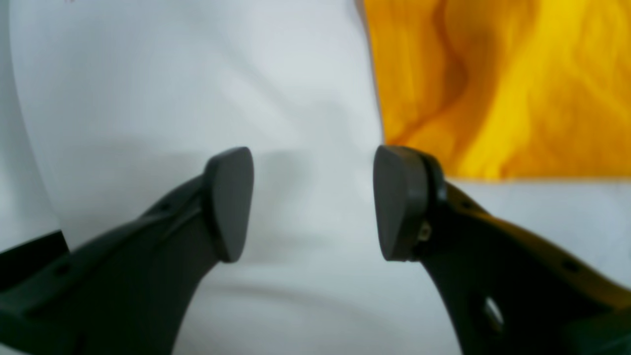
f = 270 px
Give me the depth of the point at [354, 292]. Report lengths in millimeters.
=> 212mm
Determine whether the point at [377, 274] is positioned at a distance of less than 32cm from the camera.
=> yes
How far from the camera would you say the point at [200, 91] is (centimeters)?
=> 23.9cm
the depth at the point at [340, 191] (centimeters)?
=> 20.1cm
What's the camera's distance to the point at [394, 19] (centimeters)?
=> 16.2cm
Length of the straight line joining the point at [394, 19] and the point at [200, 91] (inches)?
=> 6.8in
